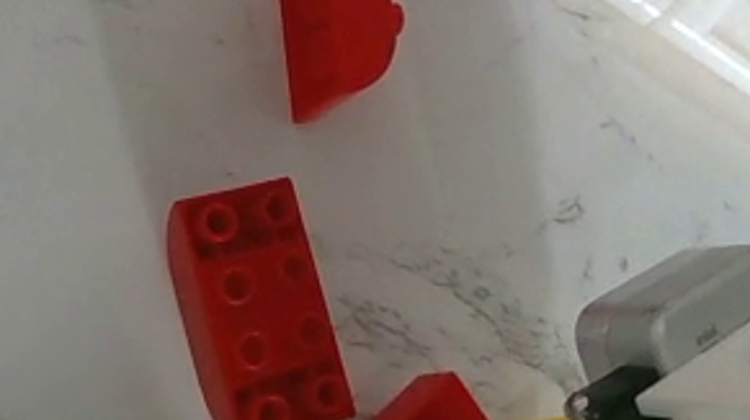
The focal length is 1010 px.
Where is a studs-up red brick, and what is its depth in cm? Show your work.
Location: (271, 377)
Opposite edges: (188, 334), (324, 295)
Size in the image = √((324 - 188)² + (334 - 295)²) = 141 px
Real size ≈ 3.5 cm
Distance from the camera = focal length × real size / size in the image = 1010 × 3.5 / 141 = 25.1 cm
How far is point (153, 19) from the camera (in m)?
0.27
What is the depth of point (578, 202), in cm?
33.2
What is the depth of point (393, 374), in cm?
28.5
